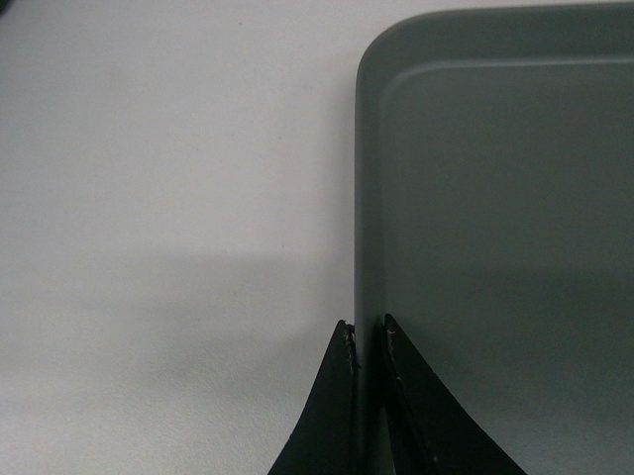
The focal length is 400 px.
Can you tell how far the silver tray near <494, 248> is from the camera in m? Approximately 0.117 m.
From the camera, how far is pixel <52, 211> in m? Approximately 0.143 m.
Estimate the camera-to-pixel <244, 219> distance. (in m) Approximately 0.134 m.
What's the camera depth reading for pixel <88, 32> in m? Approximately 0.191 m.
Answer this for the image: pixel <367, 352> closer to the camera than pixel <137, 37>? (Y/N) Y.
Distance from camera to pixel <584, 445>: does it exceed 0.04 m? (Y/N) Y.
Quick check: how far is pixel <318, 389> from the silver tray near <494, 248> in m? Approximately 0.072 m.
